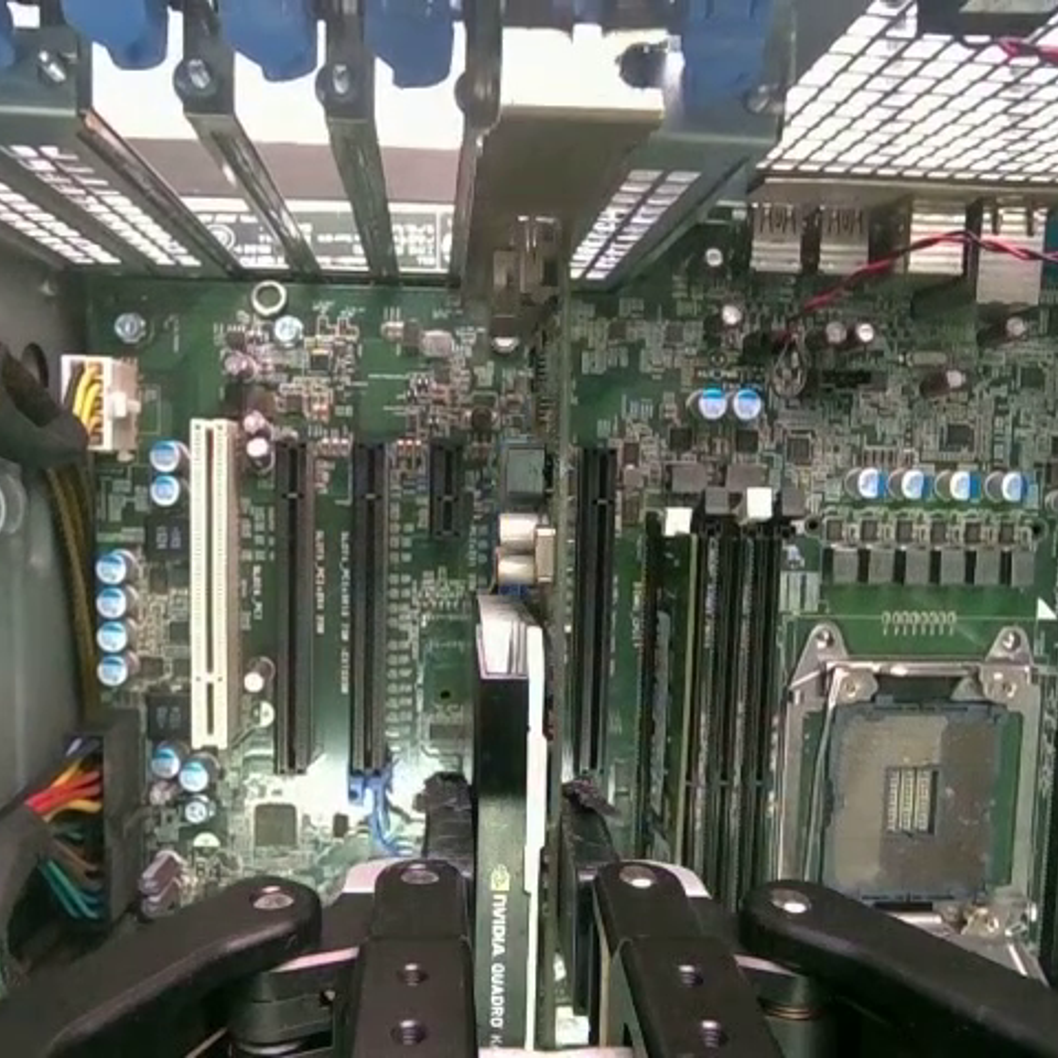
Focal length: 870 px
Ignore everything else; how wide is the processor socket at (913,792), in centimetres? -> 7.7cm wide.
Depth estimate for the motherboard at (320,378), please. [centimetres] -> About 23.5cm.
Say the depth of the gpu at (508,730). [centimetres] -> Approximately 13.1cm.
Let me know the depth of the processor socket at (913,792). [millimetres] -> Somewhere near 250mm.
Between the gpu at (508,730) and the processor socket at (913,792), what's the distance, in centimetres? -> Looks like 17.7cm.
